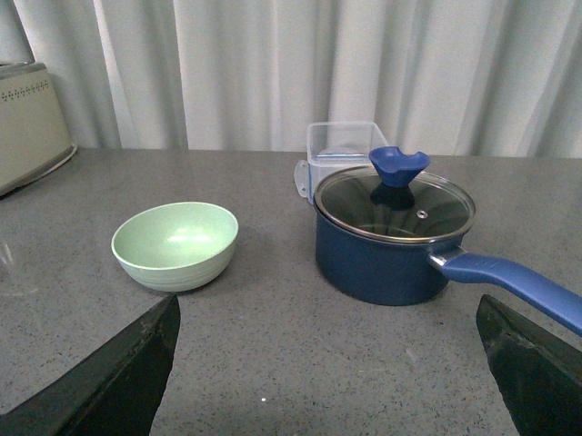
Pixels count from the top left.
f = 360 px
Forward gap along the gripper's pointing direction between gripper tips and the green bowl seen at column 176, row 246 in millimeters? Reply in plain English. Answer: Counting only the direction the gripper points, the green bowl seen at column 176, row 246 is ahead of the jaw tips by 300 millimeters.
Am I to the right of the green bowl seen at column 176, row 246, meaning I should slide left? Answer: Yes.
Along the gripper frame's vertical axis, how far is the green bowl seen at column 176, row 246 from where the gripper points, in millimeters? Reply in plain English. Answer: For the arm to point straight at the green bowl seen at column 176, row 246, its up/down shift in gripper coordinates is 183 millimeters down.
